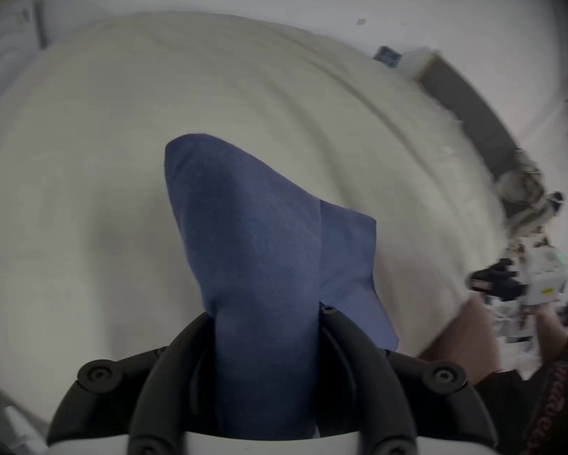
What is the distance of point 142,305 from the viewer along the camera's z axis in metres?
0.144

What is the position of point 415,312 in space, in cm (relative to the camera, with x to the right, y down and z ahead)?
(21.1, 13.8, 26.4)

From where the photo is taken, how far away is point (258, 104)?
0.889ft

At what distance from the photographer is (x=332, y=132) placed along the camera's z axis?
310mm

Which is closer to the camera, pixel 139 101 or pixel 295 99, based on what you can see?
pixel 139 101

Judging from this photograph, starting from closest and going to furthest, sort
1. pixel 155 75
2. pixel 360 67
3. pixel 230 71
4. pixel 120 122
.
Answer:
pixel 120 122 < pixel 155 75 < pixel 230 71 < pixel 360 67

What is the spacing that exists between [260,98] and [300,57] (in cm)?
29.5

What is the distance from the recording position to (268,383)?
2.66 inches

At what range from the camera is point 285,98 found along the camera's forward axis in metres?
0.301

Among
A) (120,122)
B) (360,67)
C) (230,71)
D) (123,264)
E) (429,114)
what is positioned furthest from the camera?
(429,114)

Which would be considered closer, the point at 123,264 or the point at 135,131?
the point at 123,264

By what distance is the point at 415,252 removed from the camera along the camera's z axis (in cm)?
29.8

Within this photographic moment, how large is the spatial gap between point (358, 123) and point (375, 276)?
0.299m

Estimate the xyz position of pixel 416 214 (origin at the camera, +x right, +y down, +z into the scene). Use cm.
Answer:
(25.0, -2.0, 33.0)

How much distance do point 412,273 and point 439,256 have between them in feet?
0.391

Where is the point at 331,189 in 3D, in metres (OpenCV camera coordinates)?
(0.064, -0.050, 0.263)

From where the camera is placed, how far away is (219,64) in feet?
0.924

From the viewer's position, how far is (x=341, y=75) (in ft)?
1.463

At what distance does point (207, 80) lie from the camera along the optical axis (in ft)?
0.834

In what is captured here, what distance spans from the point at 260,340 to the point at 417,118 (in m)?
0.835

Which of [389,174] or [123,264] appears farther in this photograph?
[389,174]

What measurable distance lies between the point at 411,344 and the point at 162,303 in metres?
0.342

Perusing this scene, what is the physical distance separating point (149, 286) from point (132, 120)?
212 mm
